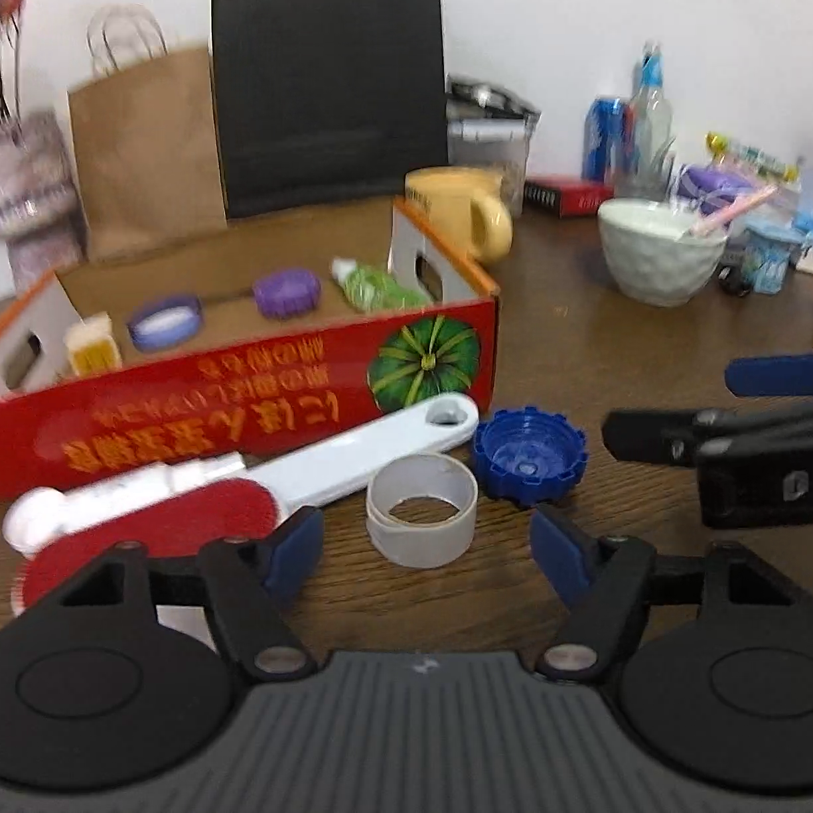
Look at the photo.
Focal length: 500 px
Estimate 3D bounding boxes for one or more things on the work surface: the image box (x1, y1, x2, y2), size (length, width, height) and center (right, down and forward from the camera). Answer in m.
1. white plastic ring: [366, 453, 479, 569], [0.045, 0.045, 0.023], [0.007, 0.044, 0.204] m
2. blue plastic cap: [473, 406, 588, 507], [0.051, 0.048, 0.021], [0.057, 0.026, 0.225] m

